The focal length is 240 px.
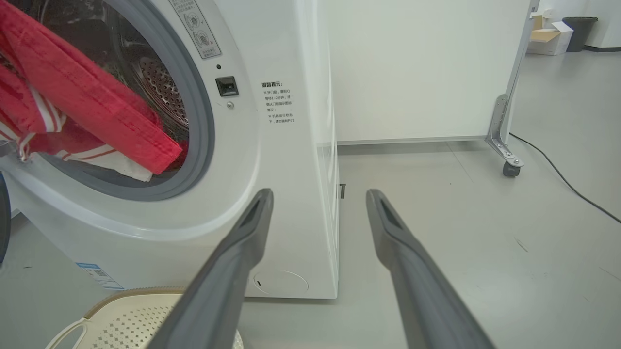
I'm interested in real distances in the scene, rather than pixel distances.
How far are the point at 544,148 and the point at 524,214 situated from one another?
43.1cm

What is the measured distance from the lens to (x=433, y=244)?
58.9cm

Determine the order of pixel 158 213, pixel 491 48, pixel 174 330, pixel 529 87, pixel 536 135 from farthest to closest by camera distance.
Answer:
pixel 529 87, pixel 536 135, pixel 491 48, pixel 158 213, pixel 174 330

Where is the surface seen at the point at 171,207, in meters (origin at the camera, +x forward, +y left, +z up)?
(0.385, 0.223, -0.053)

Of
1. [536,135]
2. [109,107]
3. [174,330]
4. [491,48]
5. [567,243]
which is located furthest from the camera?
[536,135]

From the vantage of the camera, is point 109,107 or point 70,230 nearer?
point 109,107

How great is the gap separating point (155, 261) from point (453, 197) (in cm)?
78.2

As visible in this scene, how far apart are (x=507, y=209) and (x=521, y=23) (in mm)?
530

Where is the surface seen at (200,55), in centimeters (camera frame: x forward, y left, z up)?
(24.6, 11.4, 12.4)

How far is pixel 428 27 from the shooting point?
682mm

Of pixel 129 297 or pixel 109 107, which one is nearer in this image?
pixel 109 107

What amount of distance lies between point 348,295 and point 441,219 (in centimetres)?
34.4

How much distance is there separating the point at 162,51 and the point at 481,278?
68.2 cm

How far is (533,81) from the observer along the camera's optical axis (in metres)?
1.454

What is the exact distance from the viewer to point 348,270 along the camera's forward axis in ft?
1.823

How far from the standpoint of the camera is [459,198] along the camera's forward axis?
711 millimetres

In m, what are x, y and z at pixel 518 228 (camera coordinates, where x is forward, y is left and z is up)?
(0.598, -0.537, -0.138)

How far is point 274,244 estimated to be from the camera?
0.385 m

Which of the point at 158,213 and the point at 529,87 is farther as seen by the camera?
the point at 529,87

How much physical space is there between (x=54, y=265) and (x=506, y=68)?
150.5 cm

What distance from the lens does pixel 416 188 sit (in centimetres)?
76.8

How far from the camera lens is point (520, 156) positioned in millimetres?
851

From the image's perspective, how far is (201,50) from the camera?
24.3 centimetres
